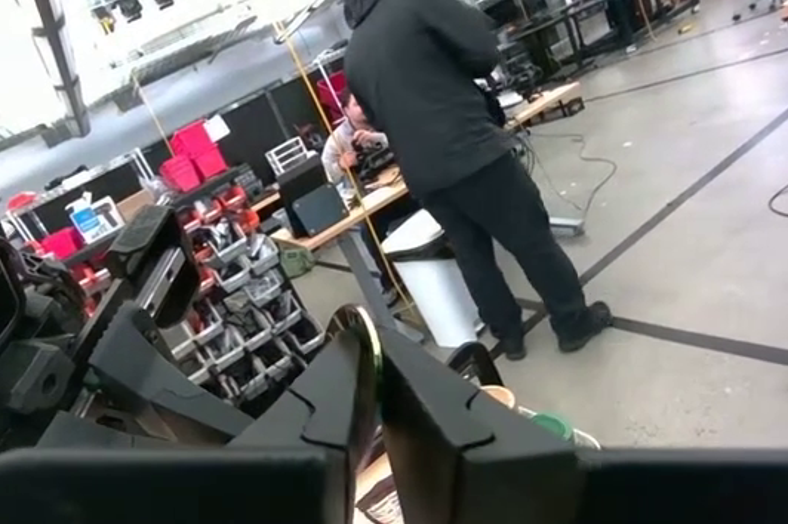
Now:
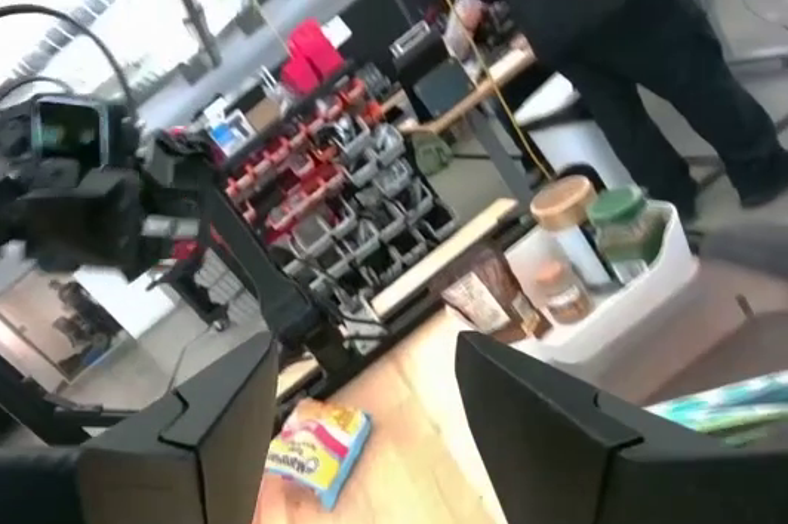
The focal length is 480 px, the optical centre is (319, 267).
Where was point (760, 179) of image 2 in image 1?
[575, 330]
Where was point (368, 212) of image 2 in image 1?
[234, 317]
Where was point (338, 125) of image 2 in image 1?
[215, 228]
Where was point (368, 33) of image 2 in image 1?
[246, 135]
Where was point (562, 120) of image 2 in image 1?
[425, 256]
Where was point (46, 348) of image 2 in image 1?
out of view
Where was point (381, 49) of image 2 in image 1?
[257, 153]
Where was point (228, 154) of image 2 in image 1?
[90, 241]
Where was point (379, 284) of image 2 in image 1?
[239, 396]
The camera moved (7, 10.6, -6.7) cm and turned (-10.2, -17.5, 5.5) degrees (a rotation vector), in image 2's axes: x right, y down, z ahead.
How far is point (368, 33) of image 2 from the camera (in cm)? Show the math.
In image 1: (246, 135)
Lens distortion: small
Corrected for the turn = (246, 135) rotated by (10.2, 17.5, -5.5) degrees = (376, 39)
Shift in x = 376 − 368 = 8 px, too small to triangulate
Depth ≈ 453.4 cm
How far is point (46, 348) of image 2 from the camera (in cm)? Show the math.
In image 1: out of view, so can't triangulate
Depth ≈ 503.3 cm
